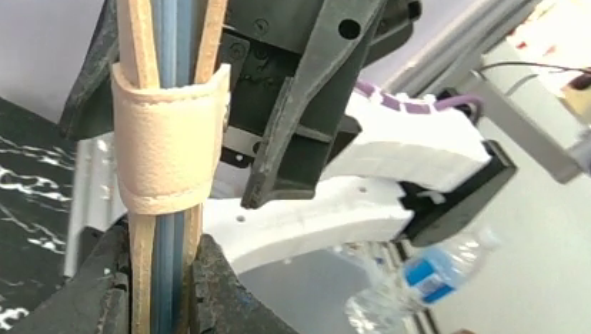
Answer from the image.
which one is more distant the point at <59, 304> or the point at <203, 171> the point at <203, 171>
If I'm looking through this camera, how far away is the wallet at <163, 106>? 10.0 cm
In three-dimensional space, how far apart are the wallet at <163, 106> and the point at <59, 304>? 3.6 cm
What depth does the camera see the point at <266, 52> at? 24.7 cm
How far from the point at <584, 4> is the point at <314, 77>? 314.7 cm
